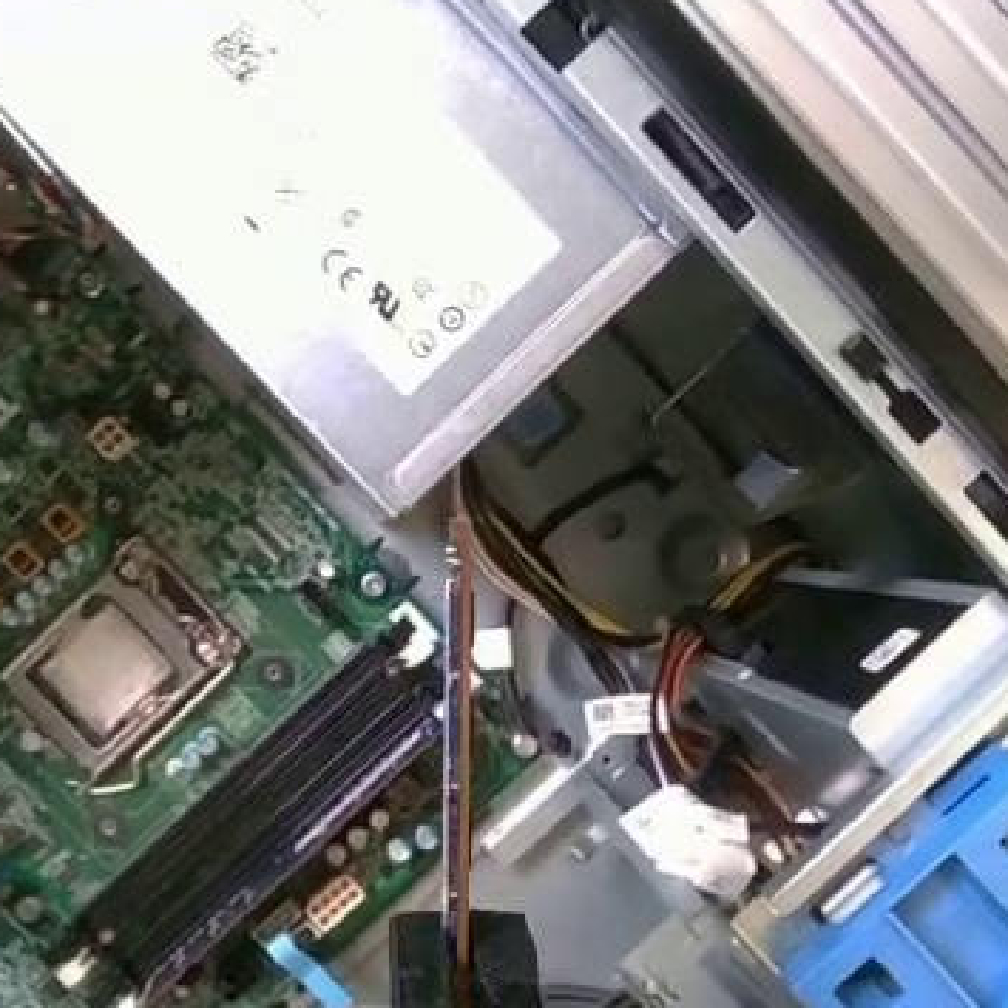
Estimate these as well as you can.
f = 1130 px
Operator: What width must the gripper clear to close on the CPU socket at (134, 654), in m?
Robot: Probably around 0.066 m.
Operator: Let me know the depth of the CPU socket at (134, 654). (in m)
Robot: Roughly 0.362 m from the viewpoint.
